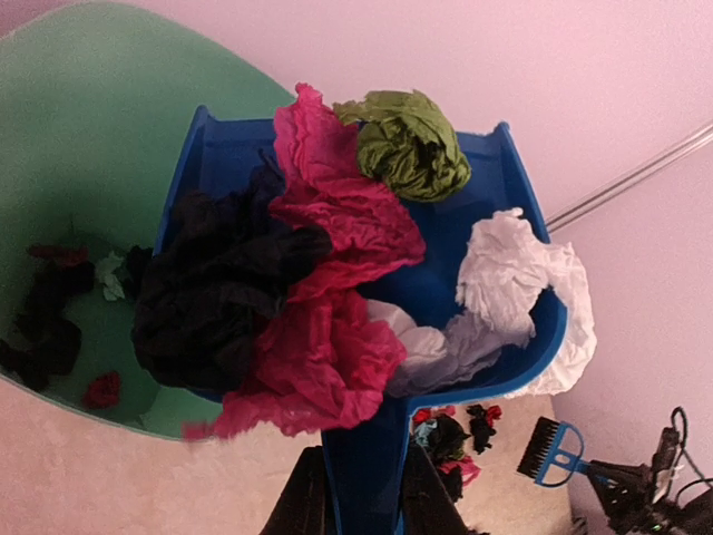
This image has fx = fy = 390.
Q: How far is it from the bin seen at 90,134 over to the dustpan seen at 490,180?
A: 11 inches
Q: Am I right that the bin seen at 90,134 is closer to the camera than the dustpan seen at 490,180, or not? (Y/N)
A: N
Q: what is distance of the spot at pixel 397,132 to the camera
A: 4 inches
